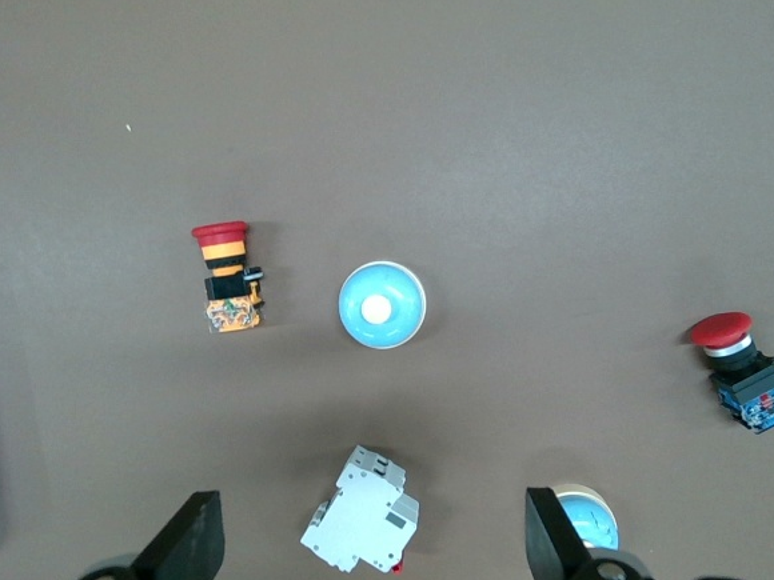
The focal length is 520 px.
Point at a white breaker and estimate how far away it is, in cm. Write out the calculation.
Location: (367, 524)
Edge pixels: (339, 567), (400, 468)
Size in pixels = sqrt((400 - 339)^2 + (567 - 468)^2) = 116 px
True size: about 8.2 cm
Distance from the camera = focal length * true size / size in pixels = 520 * 8.2 / 116 = 36.8 cm
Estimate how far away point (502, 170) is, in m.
0.37
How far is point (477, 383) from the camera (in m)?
0.39
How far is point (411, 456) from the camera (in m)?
0.40
